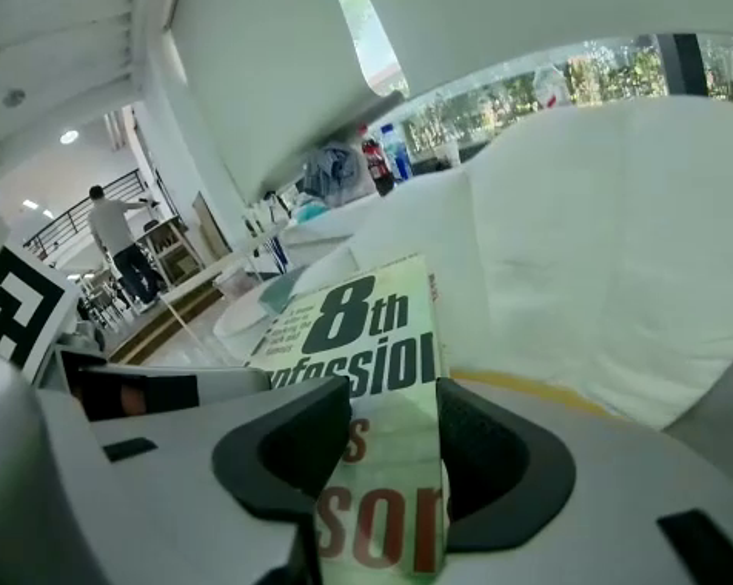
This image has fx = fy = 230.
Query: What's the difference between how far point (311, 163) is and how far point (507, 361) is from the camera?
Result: Depth difference is 24 inches.
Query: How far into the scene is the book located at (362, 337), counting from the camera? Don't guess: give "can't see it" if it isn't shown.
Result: Estimated at 6 inches.
